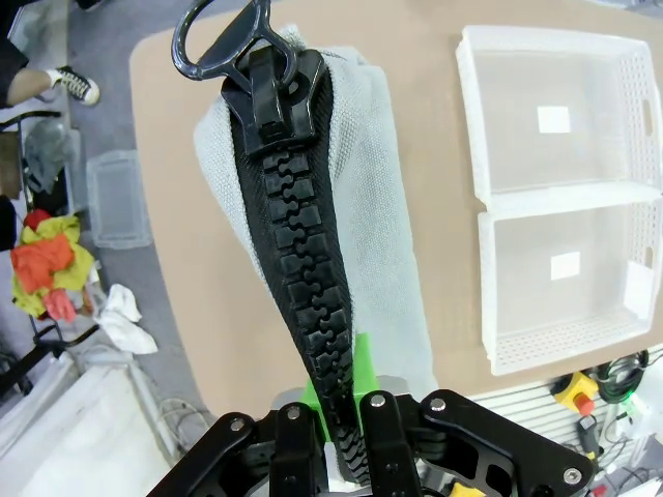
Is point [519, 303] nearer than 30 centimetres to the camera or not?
No
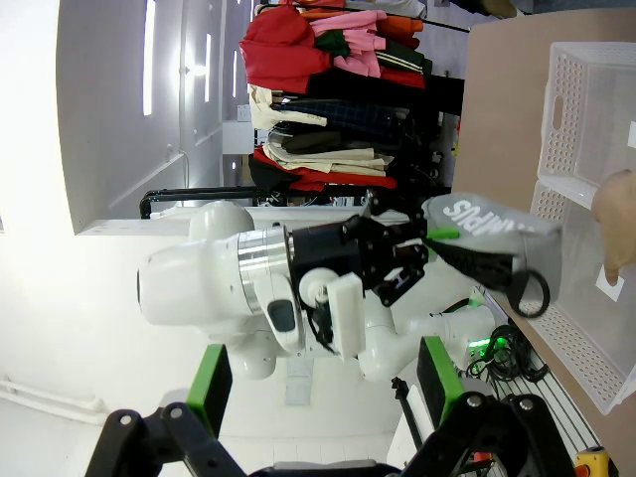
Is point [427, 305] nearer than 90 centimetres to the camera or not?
No
